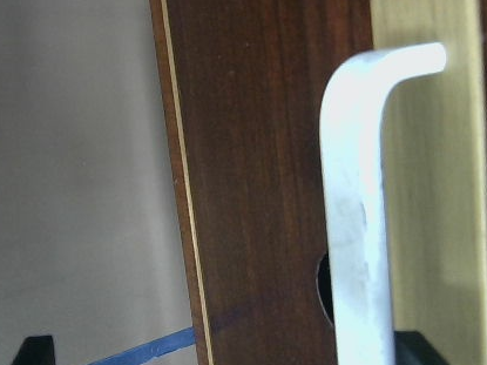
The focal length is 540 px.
Gripper-to-gold plate at (434, 159) alignment offset, please. (Unit: cm) Leave out the unit. Positive means right and up.
(5.5, 5.7)
Gripper needs to face the bent white handle at (357, 218). What's the shift across and up/down? (Unit: cm) Leave out the unit. Count right and up as positive.
(3.1, 4.4)
Give the distance from the end effector fingertips to the drawer at (264, 101). (Unit: cm) Leave out the unit.
9.2
